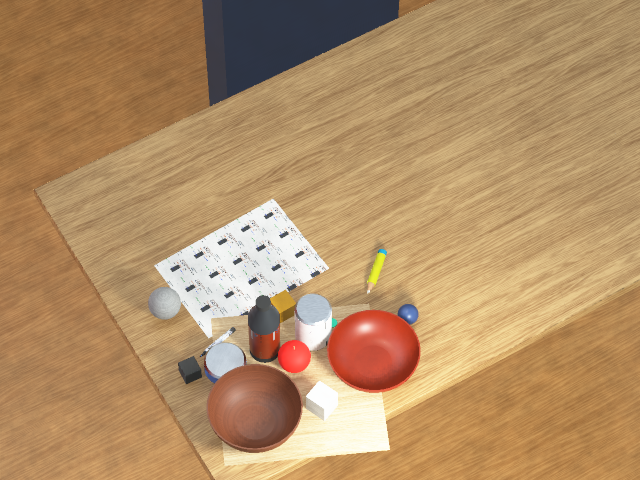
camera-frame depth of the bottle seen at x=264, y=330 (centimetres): 394
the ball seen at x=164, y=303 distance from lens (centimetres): 405
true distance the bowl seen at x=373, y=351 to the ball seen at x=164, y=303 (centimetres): 43
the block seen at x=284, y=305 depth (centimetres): 407
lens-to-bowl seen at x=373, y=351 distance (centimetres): 406
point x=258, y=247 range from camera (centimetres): 419
